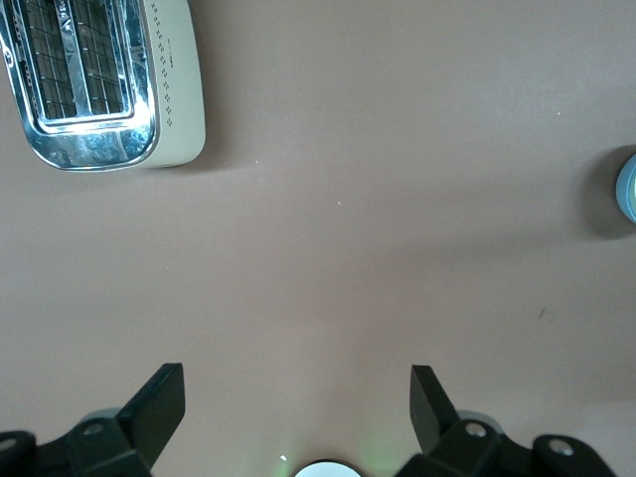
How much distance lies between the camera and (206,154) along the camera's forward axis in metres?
0.59

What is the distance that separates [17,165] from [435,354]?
742mm

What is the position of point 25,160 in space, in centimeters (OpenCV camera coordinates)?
(-46.7, -13.0, 60.2)

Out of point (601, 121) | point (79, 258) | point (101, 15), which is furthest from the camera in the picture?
point (79, 258)

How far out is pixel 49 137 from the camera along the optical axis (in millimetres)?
415

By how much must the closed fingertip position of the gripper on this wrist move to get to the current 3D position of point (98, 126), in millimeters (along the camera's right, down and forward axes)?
(-228, -187, 246)

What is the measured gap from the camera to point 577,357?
633 mm

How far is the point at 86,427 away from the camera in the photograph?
10.7 centimetres

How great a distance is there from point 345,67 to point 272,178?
0.631 ft

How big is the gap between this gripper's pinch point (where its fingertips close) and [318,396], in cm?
54.8

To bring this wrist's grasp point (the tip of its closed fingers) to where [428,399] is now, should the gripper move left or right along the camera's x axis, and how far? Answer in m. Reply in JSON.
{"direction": "right", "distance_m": 0.045}

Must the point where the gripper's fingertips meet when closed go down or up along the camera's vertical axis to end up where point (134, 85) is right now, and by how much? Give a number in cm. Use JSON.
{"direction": "up", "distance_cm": 22.6}

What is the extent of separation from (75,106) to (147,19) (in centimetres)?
13.5

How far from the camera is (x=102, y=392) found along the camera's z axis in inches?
27.18

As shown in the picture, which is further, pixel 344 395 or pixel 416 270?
pixel 344 395

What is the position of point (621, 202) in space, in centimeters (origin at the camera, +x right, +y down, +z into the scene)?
(42.6, -5.7, 54.1)

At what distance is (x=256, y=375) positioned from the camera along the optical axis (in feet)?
2.19

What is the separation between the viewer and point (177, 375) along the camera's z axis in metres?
0.15

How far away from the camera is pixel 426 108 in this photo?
1.827ft

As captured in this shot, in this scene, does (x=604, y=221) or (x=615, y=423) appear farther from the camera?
(x=615, y=423)

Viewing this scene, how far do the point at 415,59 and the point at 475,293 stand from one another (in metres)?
0.37

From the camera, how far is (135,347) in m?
0.67

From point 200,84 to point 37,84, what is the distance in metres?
0.19

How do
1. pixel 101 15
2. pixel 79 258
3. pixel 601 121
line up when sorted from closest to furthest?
pixel 101 15
pixel 601 121
pixel 79 258

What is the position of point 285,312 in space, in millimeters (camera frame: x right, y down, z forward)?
(-59, 116, 640)

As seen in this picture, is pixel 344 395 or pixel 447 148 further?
pixel 344 395

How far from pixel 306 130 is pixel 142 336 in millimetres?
446
